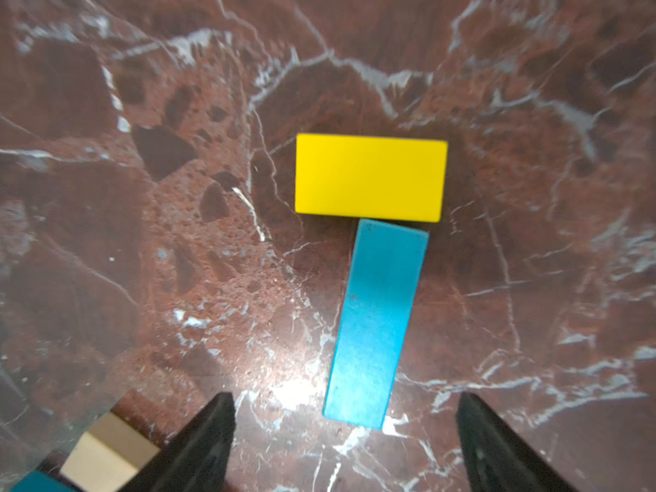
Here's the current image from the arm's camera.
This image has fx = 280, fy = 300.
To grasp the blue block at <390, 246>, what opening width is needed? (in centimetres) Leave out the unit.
2.9
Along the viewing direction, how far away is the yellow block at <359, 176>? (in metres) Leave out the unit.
0.113
